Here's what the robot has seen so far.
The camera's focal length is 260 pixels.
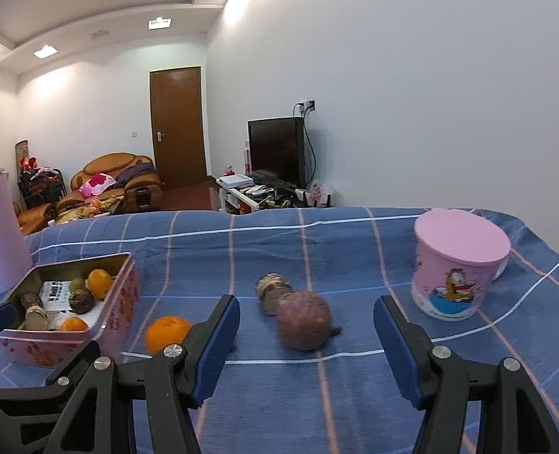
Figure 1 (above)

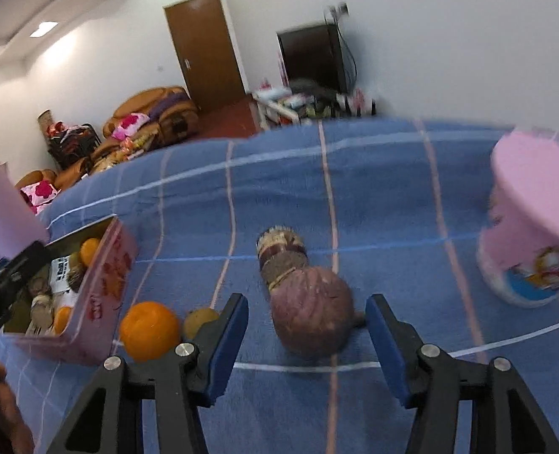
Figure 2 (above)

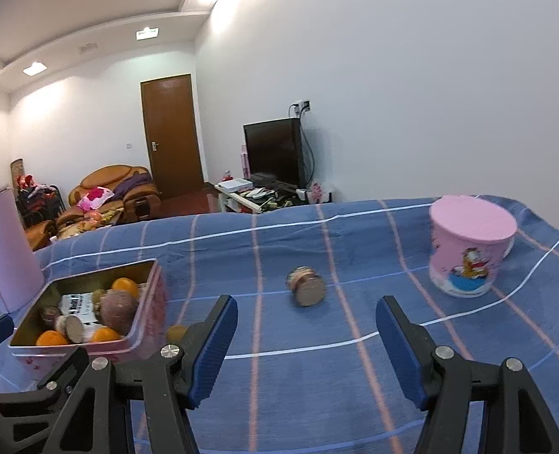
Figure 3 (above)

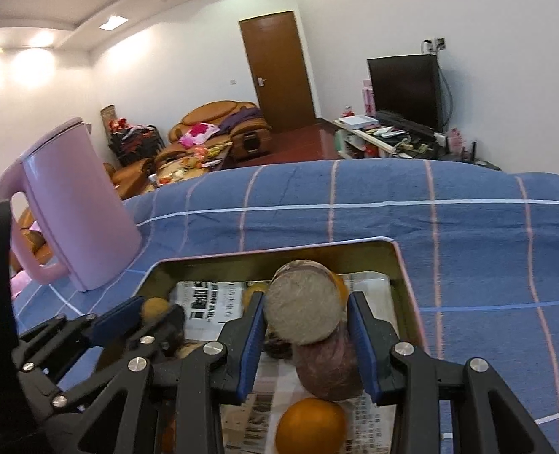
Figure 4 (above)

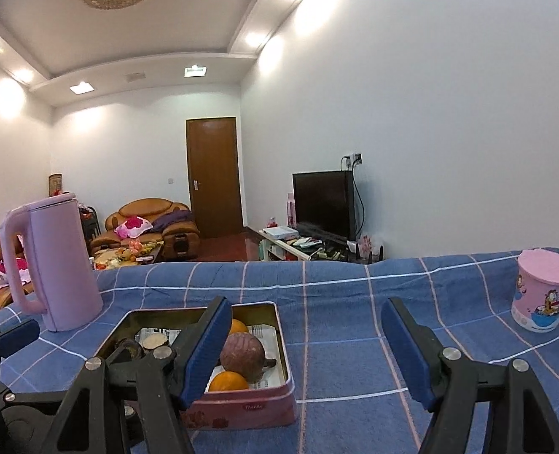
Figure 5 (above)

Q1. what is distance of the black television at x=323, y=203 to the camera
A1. 181 centimeters.

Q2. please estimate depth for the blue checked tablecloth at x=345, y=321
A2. That's 31 centimeters.

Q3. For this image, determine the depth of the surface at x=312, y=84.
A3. Somewhere near 202 centimeters.

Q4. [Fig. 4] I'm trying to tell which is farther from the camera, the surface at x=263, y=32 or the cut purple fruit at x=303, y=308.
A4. That's the surface at x=263, y=32.

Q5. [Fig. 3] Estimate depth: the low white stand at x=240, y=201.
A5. I'd estimate 189 centimeters.

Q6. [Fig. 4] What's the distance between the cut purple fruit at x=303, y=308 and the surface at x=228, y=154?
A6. Best guess: 213 centimeters.

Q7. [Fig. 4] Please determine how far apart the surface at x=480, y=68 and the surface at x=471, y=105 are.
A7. Looks like 22 centimeters.

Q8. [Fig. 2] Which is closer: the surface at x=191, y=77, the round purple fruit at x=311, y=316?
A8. The round purple fruit at x=311, y=316 is nearer.

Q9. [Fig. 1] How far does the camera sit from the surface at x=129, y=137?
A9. About 347 centimeters.

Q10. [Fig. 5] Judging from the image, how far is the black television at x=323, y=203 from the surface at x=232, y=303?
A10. Just about 153 centimeters.

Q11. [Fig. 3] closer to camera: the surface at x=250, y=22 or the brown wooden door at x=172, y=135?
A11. I'd say the surface at x=250, y=22.

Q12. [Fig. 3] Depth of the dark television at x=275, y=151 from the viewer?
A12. 174 centimeters or so.

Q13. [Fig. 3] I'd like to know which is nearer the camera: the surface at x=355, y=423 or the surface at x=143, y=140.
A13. The nearer one is the surface at x=355, y=423.

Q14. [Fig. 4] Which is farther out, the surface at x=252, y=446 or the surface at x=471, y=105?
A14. The surface at x=471, y=105 is the farther one.

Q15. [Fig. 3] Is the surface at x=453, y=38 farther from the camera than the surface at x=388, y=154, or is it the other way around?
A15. I'd go with the surface at x=388, y=154.

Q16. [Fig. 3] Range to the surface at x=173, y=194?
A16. About 413 centimeters.

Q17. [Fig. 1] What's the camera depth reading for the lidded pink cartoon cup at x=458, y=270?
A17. Estimated at 18 centimeters.

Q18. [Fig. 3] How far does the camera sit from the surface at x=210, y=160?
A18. The surface at x=210, y=160 sits about 391 centimeters away.

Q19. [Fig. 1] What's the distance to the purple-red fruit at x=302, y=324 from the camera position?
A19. The depth is 18 centimeters.

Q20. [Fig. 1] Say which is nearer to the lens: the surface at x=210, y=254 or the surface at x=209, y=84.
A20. That would be the surface at x=210, y=254.

